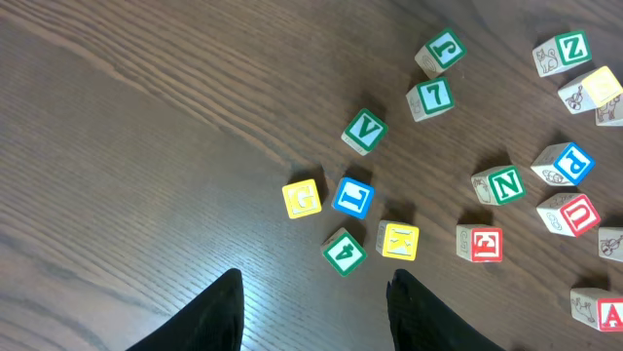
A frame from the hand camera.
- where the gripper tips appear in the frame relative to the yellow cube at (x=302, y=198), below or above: below
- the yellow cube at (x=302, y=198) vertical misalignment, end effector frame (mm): down by 71
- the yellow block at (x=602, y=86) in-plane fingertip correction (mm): right by 270, up by 18
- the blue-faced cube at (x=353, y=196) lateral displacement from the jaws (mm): right by 36
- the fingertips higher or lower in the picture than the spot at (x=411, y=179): lower
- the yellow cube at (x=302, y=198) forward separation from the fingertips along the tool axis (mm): 175
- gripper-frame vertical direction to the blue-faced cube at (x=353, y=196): down
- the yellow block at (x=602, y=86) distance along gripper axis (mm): 230
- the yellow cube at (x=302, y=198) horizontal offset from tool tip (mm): left by 10
